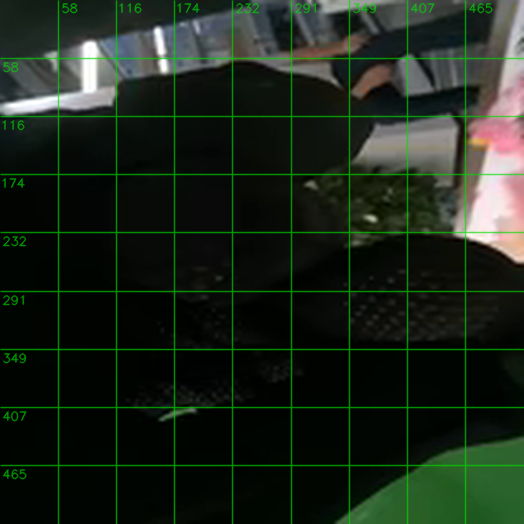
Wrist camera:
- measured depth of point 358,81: 209 centimetres
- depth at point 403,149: 330 centimetres
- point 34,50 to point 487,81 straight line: 81 centimetres
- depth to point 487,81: 30 centimetres
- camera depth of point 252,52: 416 centimetres
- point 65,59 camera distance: 441 centimetres
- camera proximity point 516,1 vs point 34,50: Point 516,1
